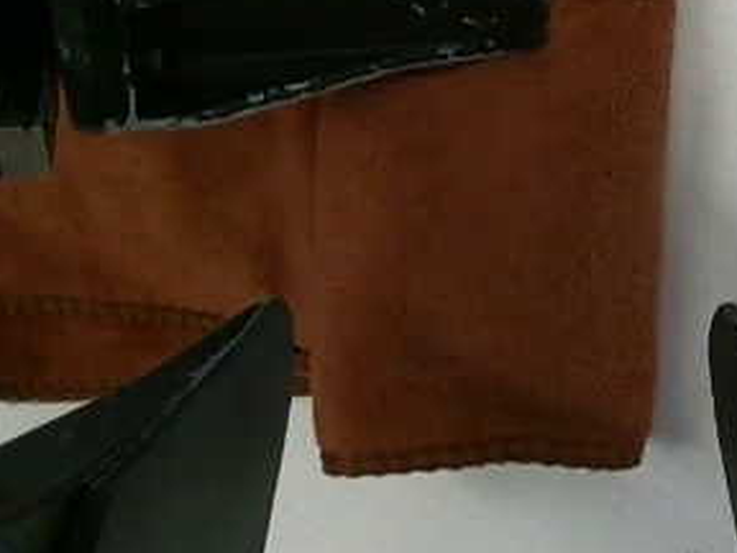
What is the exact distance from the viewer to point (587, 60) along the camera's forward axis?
183 mm

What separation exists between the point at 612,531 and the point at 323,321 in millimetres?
78

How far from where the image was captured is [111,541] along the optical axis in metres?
0.087

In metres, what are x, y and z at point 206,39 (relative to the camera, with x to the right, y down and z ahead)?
(-0.026, -0.039, 0.168)

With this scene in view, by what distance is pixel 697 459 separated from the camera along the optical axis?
0.207 meters

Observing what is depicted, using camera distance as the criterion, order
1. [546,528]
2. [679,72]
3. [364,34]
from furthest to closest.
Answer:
[546,528] > [679,72] > [364,34]

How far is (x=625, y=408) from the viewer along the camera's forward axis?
7.64 inches

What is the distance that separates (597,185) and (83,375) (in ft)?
0.474

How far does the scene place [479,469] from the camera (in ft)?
0.764

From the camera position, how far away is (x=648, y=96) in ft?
0.601

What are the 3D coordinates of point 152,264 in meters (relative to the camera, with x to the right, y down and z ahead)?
(-0.052, -0.003, 0.254)

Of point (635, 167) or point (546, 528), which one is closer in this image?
point (635, 167)

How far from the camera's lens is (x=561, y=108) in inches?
7.34

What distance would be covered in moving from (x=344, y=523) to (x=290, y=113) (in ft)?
0.329

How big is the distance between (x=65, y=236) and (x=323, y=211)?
0.087 metres

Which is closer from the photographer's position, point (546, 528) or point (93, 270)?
point (546, 528)

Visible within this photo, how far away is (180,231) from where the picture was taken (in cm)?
24.6

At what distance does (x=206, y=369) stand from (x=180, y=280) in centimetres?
13.7

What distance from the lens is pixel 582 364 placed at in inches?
7.62

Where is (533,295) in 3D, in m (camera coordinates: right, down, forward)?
(0.032, 0.004, 0.194)

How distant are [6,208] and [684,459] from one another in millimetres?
177

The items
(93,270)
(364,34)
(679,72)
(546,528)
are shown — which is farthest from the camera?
(93,270)
